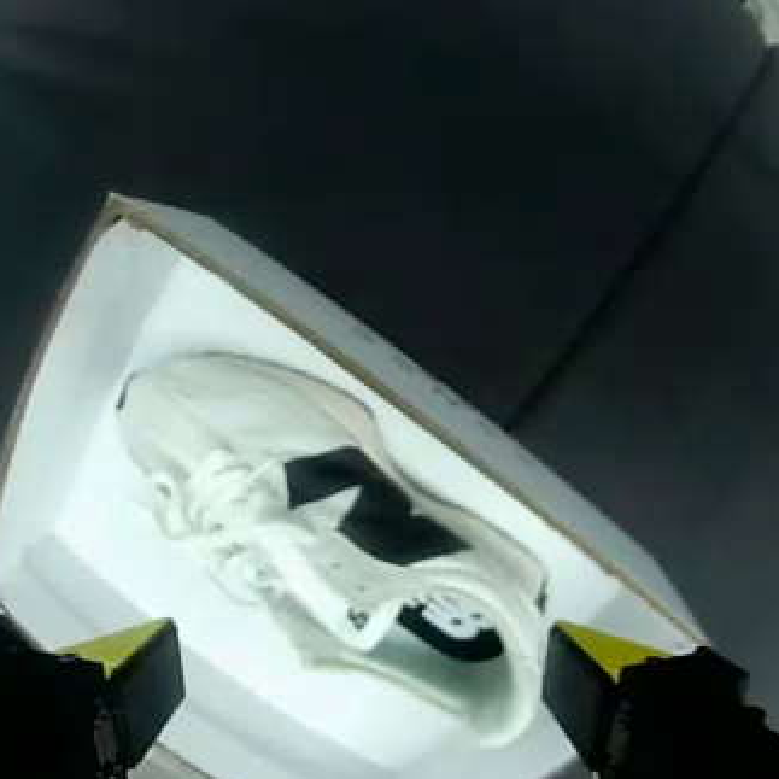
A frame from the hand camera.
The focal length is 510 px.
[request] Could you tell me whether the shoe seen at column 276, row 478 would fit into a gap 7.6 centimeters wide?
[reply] No.
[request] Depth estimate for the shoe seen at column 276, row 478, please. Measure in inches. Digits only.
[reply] 9.8
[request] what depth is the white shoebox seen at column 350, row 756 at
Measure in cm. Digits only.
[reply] 37.5
